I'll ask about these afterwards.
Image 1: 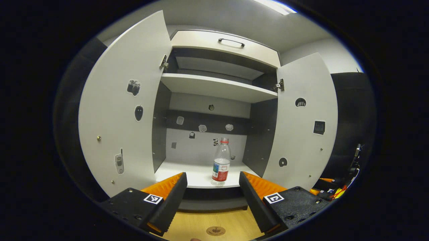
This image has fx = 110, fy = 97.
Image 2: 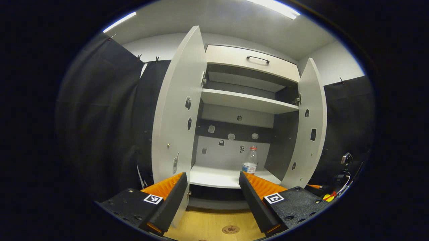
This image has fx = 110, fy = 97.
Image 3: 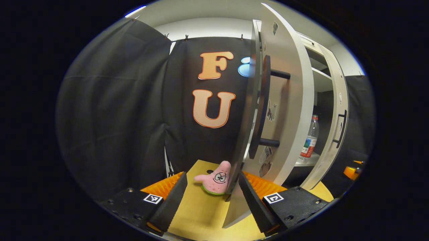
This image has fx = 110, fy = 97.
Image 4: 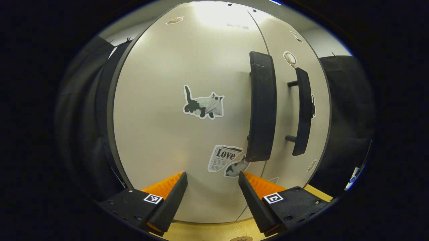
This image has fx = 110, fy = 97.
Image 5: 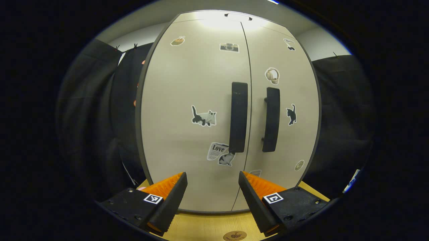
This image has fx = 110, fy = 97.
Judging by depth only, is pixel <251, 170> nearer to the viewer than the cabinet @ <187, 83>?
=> no
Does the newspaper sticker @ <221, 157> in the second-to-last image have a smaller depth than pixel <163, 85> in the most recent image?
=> yes
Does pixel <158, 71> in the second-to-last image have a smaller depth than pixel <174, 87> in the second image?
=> yes
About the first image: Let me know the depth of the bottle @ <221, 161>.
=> 36.6 centimetres
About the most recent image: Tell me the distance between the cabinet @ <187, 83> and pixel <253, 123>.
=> 17.6 centimetres
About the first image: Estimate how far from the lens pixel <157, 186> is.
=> 9.0 centimetres
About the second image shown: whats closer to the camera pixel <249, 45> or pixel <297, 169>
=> pixel <297, 169>
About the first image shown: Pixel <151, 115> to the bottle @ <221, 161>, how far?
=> 30.3 centimetres
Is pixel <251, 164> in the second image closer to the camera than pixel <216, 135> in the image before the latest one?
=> no
